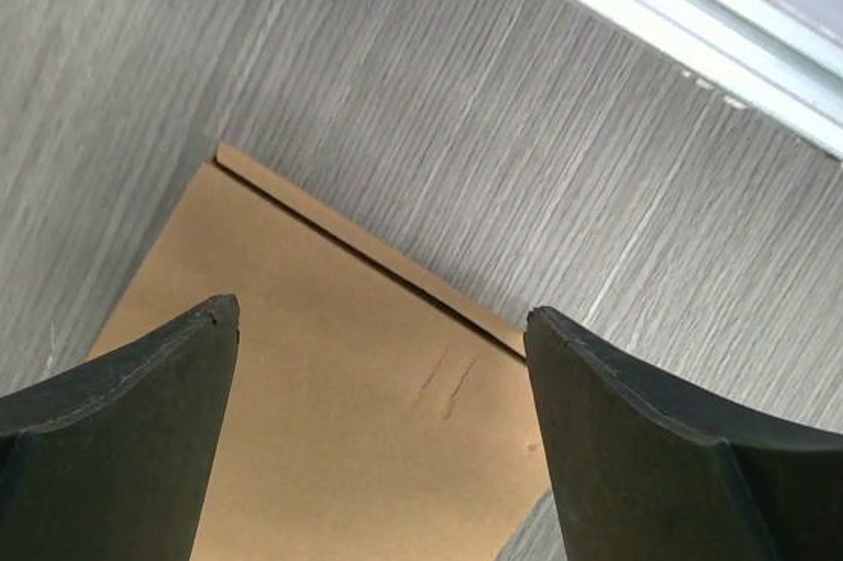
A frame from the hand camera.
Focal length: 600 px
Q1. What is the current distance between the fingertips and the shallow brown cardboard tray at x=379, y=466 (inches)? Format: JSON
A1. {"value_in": 1.9}

